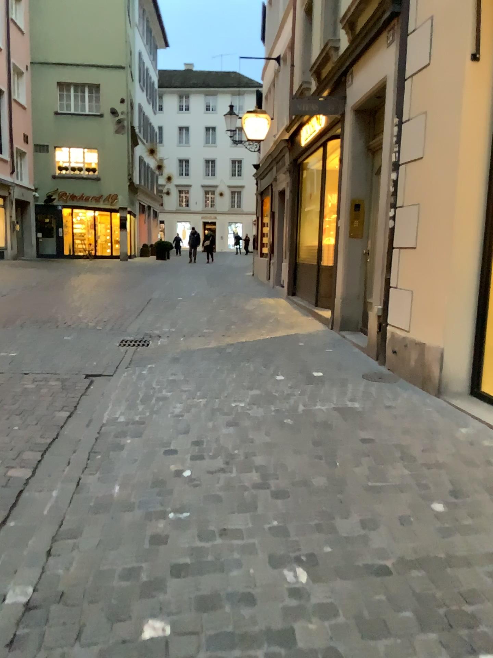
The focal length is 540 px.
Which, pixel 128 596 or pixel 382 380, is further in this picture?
pixel 382 380

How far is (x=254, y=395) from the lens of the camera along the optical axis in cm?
436

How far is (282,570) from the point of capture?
2.07 metres

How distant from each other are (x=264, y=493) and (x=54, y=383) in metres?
2.52

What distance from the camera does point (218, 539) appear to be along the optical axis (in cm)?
228

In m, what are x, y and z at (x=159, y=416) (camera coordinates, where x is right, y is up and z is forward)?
(-0.61, -0.67, 3.84)

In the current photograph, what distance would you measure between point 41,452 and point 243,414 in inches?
55.3

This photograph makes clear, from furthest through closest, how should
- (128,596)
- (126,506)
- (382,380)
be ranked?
(382,380), (126,506), (128,596)

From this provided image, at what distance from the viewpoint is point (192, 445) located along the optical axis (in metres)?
3.33

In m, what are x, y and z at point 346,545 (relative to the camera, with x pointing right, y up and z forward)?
(0.42, -0.92, 2.24)

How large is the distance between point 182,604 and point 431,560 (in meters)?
0.99

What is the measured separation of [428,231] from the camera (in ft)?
14.6

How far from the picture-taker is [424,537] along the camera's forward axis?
2303 mm

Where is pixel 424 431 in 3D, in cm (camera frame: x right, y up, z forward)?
(116, -72, 354)

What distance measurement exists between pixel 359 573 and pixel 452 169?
308 centimetres

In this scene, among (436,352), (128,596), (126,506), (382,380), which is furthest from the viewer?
(382,380)

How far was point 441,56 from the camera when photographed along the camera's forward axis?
14.1ft

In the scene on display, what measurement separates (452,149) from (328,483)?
2678mm

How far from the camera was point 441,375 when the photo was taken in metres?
4.33

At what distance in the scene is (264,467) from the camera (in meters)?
3.00

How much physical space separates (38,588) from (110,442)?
4.61 ft

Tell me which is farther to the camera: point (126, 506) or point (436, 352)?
point (436, 352)
